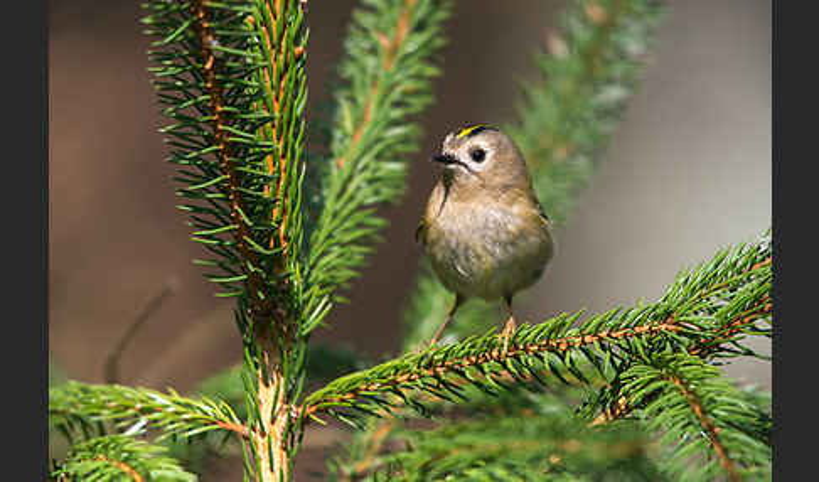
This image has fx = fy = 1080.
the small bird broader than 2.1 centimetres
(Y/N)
Y

